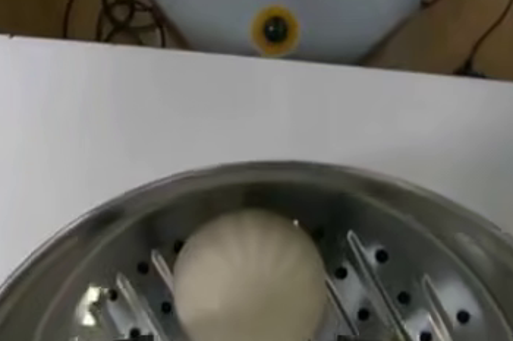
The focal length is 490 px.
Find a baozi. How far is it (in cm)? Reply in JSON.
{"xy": [245, 281], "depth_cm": 21.5}
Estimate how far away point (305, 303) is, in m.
0.22
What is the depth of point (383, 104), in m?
0.40
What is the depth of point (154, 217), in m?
0.26
